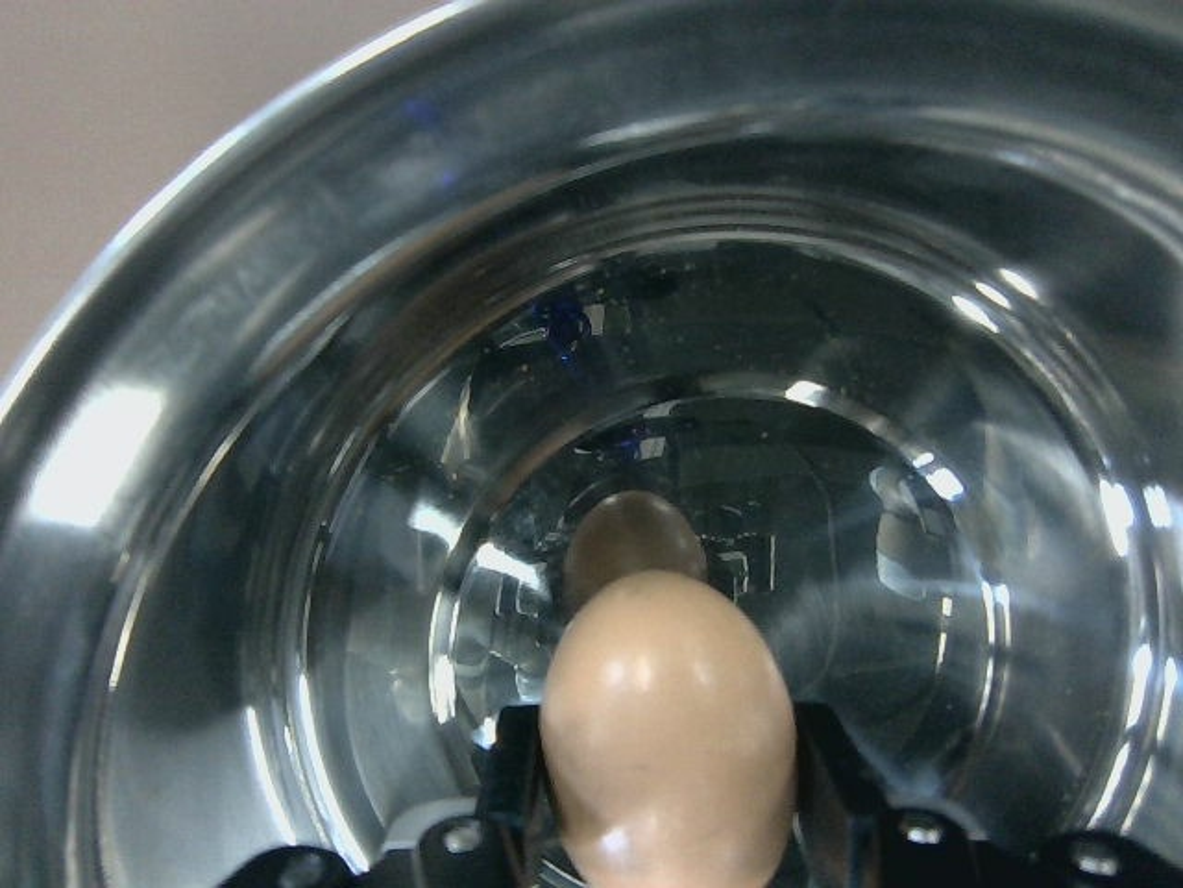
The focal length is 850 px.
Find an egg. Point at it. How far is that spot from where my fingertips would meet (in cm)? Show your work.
Where the fingertips would meet: pixel (662, 754), depth ≈ 16.0 cm
Egg: pixel (668, 726), depth ≈ 13.4 cm
Ahead = object depth − fingertip depth = 13.4 − 16.0 = -2.6 cm
Right of the fingertips ≈ -0.1 cm
Down from the fingertips ≈ -1.4 cm
Total distance = √(ahead² + right² + down²) = √((-2.6)² + (-0.1)² + (-1.4)²) = 3.0 cm
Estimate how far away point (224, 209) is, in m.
0.098
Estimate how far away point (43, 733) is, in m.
0.111
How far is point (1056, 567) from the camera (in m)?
0.198
